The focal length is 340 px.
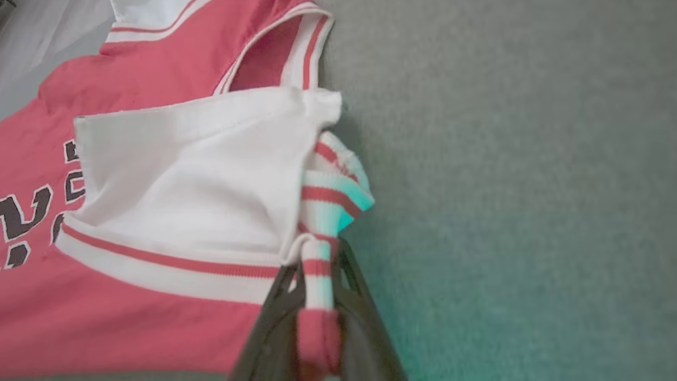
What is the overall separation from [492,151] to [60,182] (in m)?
0.254

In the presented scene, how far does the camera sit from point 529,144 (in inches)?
5.37

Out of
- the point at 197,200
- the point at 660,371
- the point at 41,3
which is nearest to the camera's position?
the point at 660,371

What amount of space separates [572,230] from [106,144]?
200 millimetres

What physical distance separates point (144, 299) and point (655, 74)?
218mm

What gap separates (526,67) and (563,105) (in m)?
0.023

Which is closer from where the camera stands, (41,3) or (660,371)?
(660,371)

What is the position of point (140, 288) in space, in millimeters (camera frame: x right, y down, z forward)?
(-84, 42, 133)

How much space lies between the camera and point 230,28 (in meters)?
0.204

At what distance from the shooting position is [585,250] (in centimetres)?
11.7

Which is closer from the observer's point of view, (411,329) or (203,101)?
(411,329)

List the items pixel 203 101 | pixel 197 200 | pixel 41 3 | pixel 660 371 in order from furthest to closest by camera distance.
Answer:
pixel 41 3
pixel 203 101
pixel 197 200
pixel 660 371

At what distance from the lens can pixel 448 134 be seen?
147 millimetres

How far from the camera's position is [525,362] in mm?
109

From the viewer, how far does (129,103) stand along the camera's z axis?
20.9 cm

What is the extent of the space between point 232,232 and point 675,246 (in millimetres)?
152

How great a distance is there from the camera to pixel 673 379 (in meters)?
0.096

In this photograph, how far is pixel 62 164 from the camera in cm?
21.6

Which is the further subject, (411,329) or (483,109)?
(483,109)

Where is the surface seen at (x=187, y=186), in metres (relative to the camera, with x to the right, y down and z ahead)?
(-0.066, -0.002, 0.142)

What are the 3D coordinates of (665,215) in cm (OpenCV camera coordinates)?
(10.8, 0.8, 11.4)

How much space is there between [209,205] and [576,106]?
0.150 metres

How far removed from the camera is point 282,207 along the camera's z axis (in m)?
0.114
